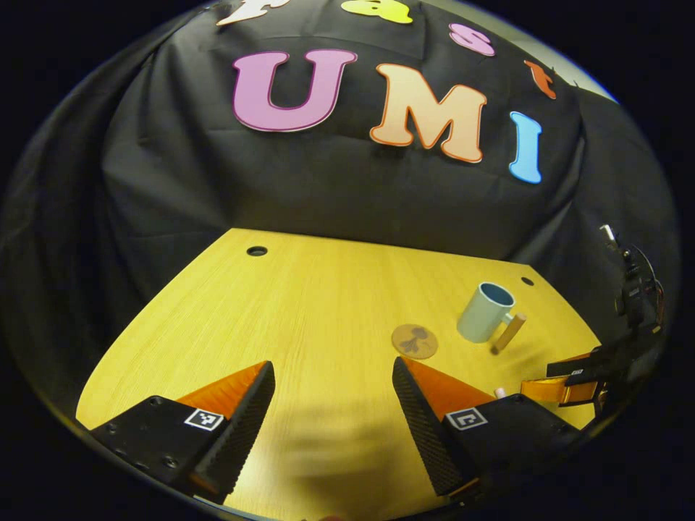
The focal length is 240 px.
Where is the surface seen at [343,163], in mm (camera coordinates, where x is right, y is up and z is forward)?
(-8, 287, 557)

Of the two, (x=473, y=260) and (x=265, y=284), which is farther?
(x=473, y=260)

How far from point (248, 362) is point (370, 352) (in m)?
0.176

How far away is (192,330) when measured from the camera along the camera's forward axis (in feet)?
0.937

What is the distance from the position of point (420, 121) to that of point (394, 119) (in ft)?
0.240

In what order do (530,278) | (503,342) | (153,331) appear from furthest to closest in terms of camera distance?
(530,278) > (503,342) > (153,331)

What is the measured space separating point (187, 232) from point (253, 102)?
464 mm

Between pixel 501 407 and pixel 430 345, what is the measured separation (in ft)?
0.993

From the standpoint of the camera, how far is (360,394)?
0.813 feet

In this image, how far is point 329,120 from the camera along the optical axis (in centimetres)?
48.6

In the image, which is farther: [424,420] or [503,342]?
[503,342]

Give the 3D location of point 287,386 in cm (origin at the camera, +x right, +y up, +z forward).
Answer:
(-7.3, -17.9, 24.3)

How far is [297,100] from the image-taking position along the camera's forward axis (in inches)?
17.46

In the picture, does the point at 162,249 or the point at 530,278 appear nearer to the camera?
the point at 162,249

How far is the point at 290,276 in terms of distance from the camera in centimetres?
47.6

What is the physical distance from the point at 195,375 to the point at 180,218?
0.533 metres

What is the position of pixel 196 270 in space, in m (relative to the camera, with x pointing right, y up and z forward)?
(-0.330, -0.024, 0.430)

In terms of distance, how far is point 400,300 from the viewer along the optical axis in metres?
0.454

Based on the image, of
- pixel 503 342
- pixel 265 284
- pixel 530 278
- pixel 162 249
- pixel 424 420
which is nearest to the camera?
pixel 424 420

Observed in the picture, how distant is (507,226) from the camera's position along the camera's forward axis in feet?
2.187

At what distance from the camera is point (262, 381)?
105mm

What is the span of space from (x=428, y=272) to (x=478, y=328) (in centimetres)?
26.5

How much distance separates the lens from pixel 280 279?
458mm
